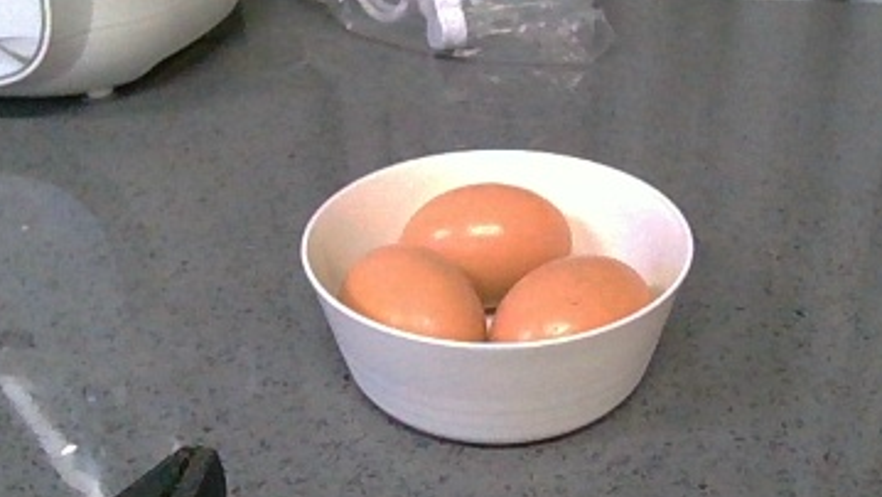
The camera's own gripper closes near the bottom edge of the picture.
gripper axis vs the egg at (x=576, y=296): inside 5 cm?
No.
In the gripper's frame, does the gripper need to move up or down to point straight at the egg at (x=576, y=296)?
Down.
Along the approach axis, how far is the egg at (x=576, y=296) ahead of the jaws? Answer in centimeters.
15.9 cm.
